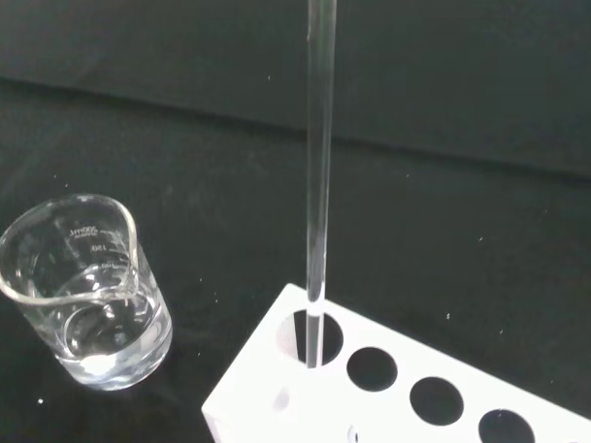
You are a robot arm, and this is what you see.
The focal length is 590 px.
Comparing the surface at <98, 155> with the white test tube rack located at <394, 400>, the object at greater depth is the surface at <98, 155>.
Comparing the surface at <113, 102> with the surface at <282, 364>, the object at greater depth is the surface at <113, 102>.
Comparing the surface at <29, 395> with the surface at <241, 175>, the object at greater depth is the surface at <241, 175>.
